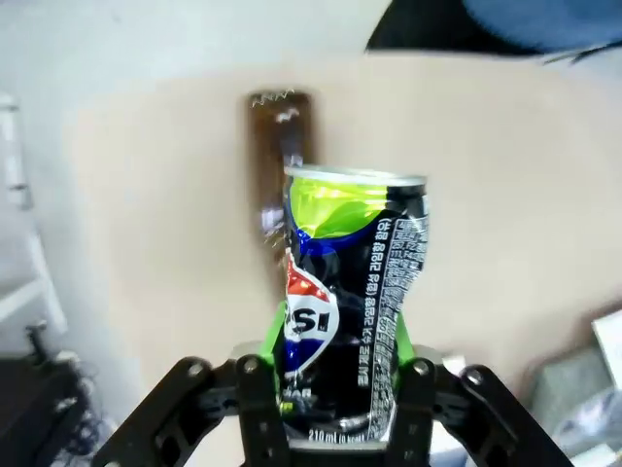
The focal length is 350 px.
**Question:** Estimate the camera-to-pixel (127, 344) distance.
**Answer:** Pixel (127, 344) is at a depth of 0.303 m.

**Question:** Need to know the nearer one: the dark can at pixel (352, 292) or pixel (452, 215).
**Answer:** Of the dark can at pixel (352, 292) and pixel (452, 215), nearest the camera position is the dark can at pixel (352, 292).

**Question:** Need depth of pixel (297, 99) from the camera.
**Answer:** Seen from the camera, pixel (297, 99) lies at a depth of 0.237 m.

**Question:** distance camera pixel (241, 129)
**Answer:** Pixel (241, 129) sits 0.266 m from the camera.

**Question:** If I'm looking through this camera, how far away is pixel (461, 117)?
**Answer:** Pixel (461, 117) sits 0.283 m from the camera.

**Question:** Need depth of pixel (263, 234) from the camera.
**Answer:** Relative to the camera, pixel (263, 234) sits at a depth of 0.284 m.

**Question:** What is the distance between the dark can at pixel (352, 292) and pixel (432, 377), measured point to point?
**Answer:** The real-world distance between the dark can at pixel (352, 292) and pixel (432, 377) is approximately 0.038 m.

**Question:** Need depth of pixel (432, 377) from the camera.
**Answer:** Looking through the camera, pixel (432, 377) is about 0.102 m away.

